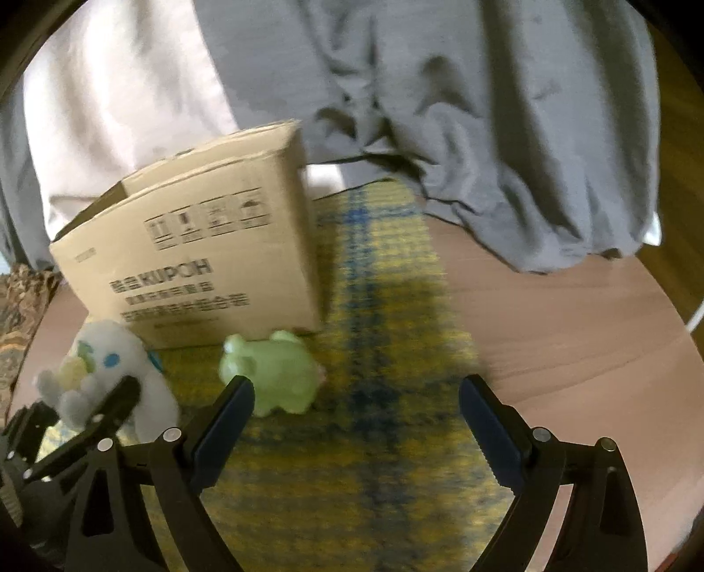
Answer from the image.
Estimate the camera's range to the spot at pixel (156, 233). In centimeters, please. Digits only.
13.3
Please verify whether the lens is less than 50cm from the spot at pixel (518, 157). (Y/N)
Y.
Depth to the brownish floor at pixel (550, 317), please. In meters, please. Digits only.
0.225
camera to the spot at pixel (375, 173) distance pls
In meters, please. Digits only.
0.431
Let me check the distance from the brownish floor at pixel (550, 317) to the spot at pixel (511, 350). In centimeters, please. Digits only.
7.1
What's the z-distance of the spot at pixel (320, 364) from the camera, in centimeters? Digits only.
20.8
